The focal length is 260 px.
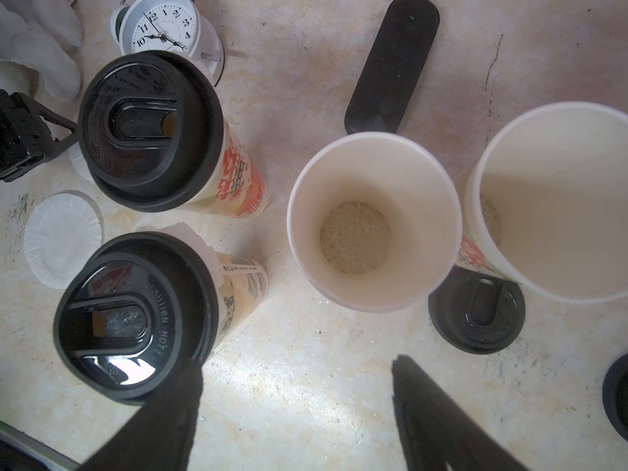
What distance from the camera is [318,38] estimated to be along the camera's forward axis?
33.3 centimetres

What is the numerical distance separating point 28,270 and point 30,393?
0.15 m

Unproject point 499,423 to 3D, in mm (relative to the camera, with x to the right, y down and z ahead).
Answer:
(188, 179, 289)

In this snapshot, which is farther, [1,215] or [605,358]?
[1,215]

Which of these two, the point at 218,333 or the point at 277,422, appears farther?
the point at 277,422

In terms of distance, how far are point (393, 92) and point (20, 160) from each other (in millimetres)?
402

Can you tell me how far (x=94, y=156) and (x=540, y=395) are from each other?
1.408 feet

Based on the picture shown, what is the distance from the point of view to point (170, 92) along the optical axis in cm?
13.9

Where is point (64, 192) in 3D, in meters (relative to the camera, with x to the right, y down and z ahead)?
(-0.351, -0.057, 0.343)

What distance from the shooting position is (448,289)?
0.28 m

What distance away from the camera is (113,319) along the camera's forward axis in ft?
0.44

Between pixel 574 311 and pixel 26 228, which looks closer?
pixel 574 311

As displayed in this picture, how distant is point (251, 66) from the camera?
0.34m

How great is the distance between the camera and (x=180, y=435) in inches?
3.18

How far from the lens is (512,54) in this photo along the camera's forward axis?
316mm

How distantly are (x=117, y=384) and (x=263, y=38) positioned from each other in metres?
0.38

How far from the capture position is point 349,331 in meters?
0.30
